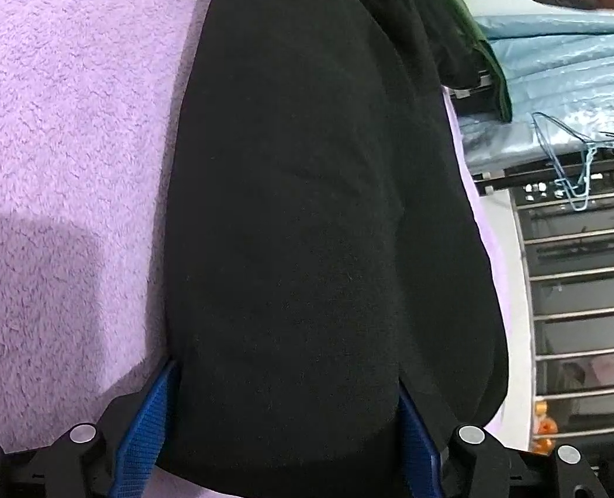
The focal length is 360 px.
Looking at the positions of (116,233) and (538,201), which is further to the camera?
(538,201)

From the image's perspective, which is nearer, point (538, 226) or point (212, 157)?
point (212, 157)

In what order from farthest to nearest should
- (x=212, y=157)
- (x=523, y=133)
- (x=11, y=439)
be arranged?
(x=523, y=133) > (x=212, y=157) > (x=11, y=439)

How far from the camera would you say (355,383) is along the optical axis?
0.295 feet

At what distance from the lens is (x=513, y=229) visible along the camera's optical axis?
1077 mm

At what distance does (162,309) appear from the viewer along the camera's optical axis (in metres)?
0.109

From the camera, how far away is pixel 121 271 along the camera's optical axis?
0.324 feet

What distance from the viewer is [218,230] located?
0.103 metres

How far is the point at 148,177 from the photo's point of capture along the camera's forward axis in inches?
4.43

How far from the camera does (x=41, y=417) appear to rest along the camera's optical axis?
2.66 inches

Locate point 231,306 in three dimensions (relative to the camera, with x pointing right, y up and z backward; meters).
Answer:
(-0.020, -0.015, -0.095)

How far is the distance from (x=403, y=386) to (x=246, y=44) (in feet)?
0.436

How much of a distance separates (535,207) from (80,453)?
4.506 feet

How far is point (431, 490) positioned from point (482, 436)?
18 mm

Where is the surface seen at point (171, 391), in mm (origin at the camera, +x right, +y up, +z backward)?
(-37, -39, -90)

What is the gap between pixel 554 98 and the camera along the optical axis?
35.39 inches

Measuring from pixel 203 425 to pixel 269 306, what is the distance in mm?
37

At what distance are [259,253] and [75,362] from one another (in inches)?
2.37

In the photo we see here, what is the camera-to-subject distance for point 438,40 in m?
0.491

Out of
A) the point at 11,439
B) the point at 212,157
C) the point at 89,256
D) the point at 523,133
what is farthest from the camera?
the point at 523,133

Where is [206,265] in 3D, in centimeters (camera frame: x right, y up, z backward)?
(-2.9, -0.4, -10.1)

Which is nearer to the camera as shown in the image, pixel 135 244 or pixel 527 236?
pixel 135 244

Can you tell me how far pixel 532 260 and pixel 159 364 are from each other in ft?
4.146
